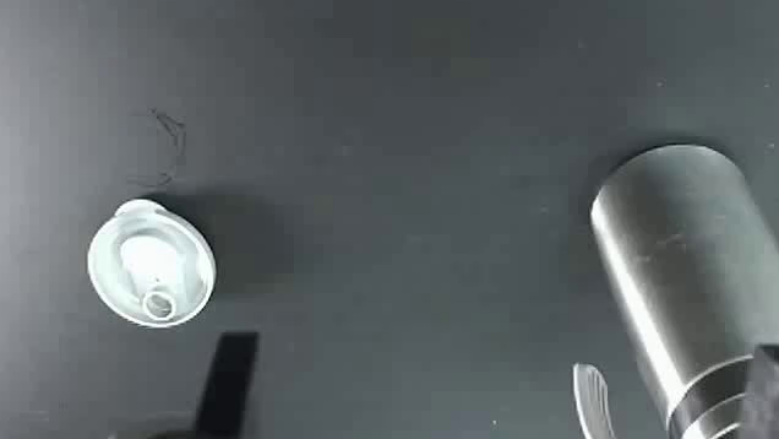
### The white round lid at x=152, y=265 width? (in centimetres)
8.9cm

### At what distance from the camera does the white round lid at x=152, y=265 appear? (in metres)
0.624m

